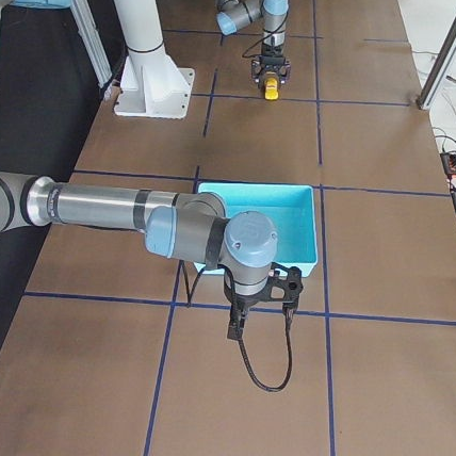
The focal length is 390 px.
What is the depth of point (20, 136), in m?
1.11
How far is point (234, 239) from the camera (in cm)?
54.2
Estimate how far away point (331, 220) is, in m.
1.17
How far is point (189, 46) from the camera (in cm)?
165.4
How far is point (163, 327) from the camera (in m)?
0.99
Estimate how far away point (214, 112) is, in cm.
142.9
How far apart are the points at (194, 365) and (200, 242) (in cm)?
50.6
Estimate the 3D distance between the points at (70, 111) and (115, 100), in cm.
16.2
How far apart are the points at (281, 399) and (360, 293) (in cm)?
33.3
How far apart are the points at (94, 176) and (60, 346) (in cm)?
52.5
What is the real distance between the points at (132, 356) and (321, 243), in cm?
57.8
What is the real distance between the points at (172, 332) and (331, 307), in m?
0.41
